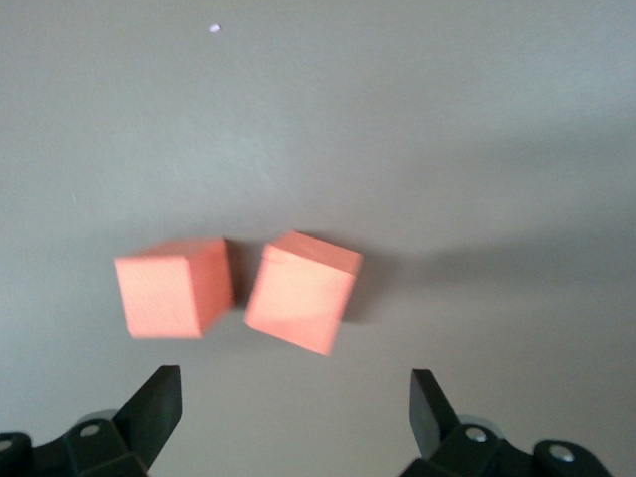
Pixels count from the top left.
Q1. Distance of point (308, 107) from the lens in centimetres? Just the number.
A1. 29.1

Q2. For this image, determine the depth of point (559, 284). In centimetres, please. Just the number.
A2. 28.2

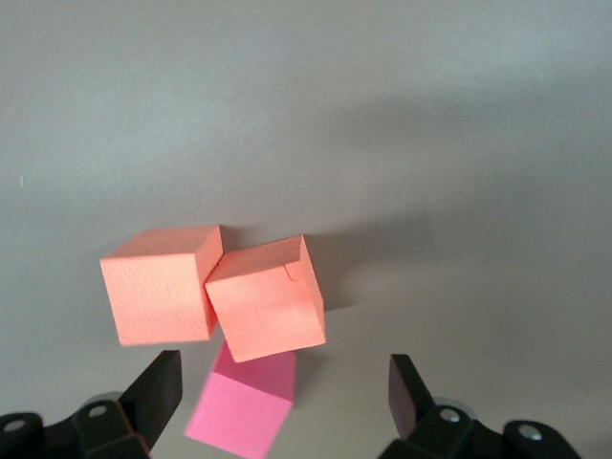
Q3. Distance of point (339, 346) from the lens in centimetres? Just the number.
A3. 30.7

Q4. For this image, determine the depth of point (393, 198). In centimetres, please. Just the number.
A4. 27.2

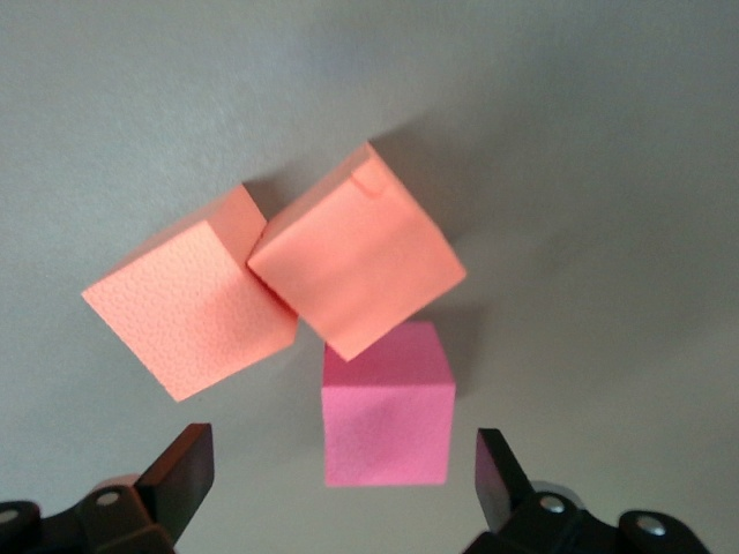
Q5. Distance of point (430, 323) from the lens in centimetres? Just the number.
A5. 24.9

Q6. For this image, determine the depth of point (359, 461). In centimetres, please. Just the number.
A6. 21.2

